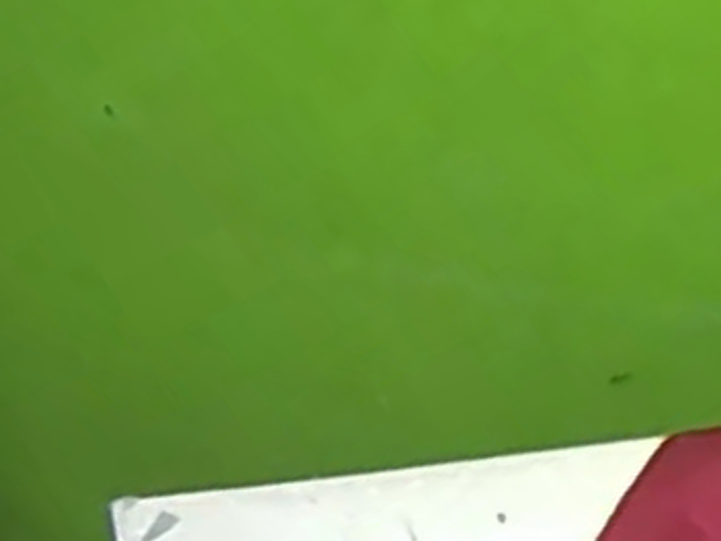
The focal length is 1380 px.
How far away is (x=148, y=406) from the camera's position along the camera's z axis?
1.298 m

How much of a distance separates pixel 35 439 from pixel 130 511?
0.615m

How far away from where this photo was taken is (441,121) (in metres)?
1.091

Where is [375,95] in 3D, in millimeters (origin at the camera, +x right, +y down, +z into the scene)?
(11, -135, 1077)

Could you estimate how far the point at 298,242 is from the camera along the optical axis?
1.166 metres

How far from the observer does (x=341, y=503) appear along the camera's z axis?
0.799m

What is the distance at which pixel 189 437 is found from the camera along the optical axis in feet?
4.268

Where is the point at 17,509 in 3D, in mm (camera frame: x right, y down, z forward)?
(-379, 264, 1492)

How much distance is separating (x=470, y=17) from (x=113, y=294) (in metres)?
0.398

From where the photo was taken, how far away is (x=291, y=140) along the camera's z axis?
111.0cm

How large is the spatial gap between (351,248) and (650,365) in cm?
27.5

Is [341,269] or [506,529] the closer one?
[506,529]

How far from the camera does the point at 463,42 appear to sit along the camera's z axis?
3.402ft

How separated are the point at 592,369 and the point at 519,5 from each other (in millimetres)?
353

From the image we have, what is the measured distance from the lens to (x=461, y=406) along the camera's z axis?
125.5cm

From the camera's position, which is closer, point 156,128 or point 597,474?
point 597,474

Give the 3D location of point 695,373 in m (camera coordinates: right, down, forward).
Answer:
(0.283, 0.088, 1.193)

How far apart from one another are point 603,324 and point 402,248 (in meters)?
0.184

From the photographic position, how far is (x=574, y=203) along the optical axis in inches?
44.75

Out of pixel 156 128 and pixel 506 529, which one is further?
pixel 156 128

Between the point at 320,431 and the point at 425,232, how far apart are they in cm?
24.1
